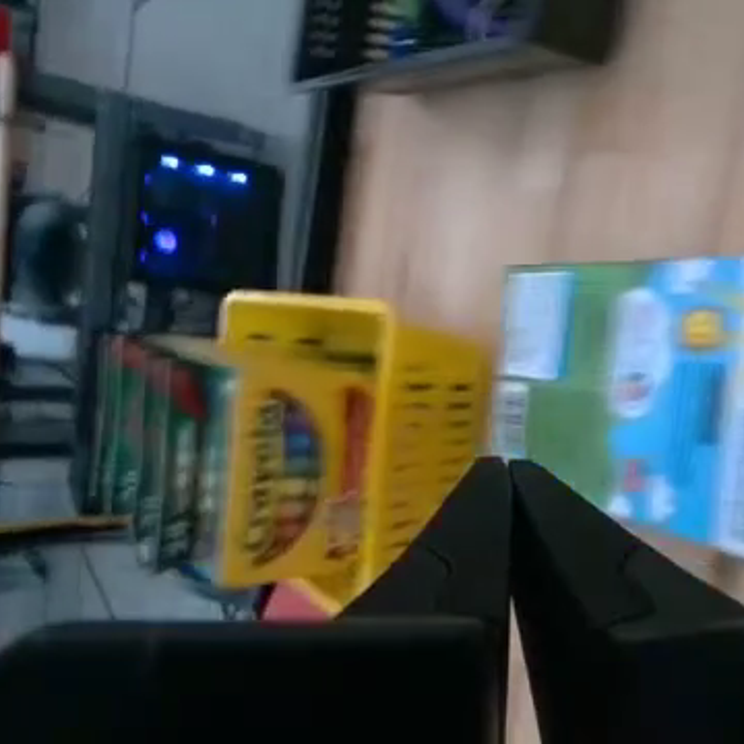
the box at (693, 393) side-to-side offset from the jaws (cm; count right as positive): 5.1
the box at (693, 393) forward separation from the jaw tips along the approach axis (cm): 5.9
